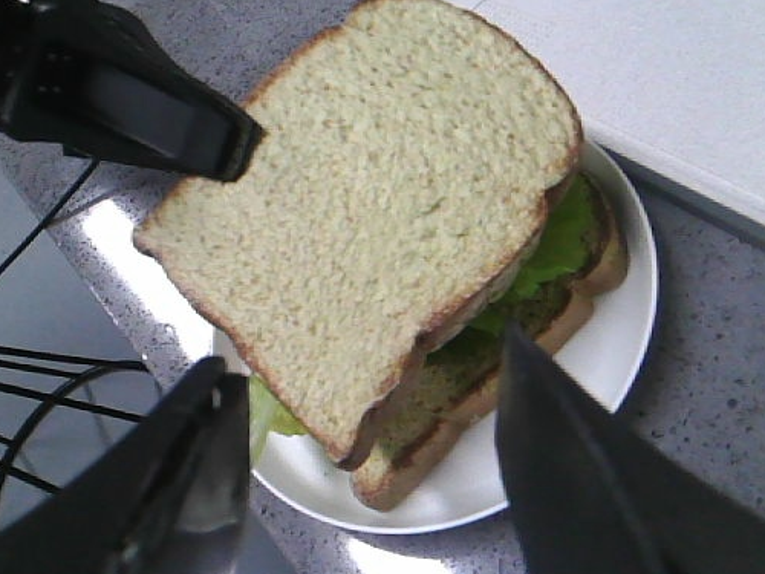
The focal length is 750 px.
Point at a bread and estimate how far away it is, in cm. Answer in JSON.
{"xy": [386, 205], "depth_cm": 24.8}
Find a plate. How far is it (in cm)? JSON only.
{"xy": [461, 492], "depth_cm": 25.4}
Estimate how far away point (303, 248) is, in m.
0.25
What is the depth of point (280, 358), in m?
0.24
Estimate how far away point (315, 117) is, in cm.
26.4
